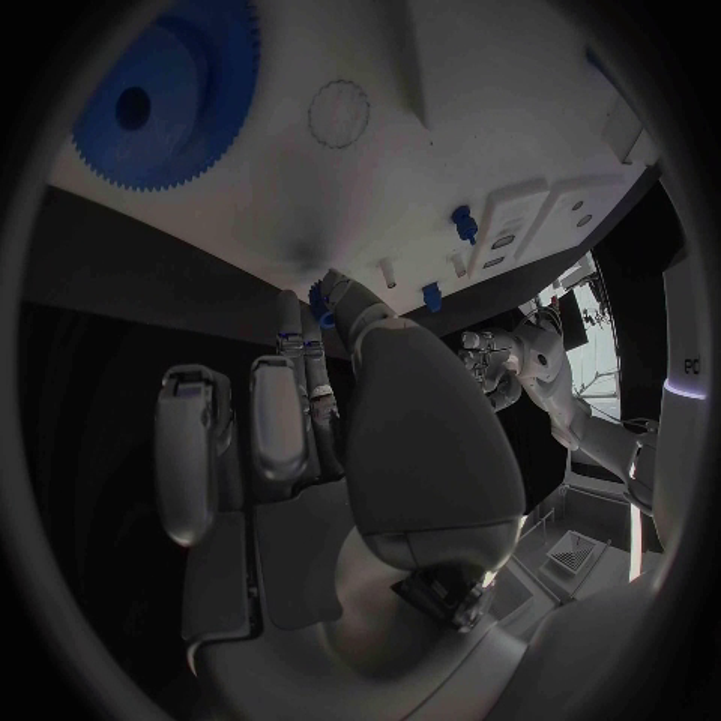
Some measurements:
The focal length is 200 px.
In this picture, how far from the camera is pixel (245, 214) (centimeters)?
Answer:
8.0 cm from the camera.
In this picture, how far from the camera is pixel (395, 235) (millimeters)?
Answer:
128 mm, roughly.
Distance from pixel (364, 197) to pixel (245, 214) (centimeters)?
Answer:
My estimate is 6.0 cm.
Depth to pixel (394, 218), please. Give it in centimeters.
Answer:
Depth: 11.3 cm.
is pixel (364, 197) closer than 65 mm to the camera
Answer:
Nope
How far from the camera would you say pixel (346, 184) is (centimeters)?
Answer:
8.3 cm or so.
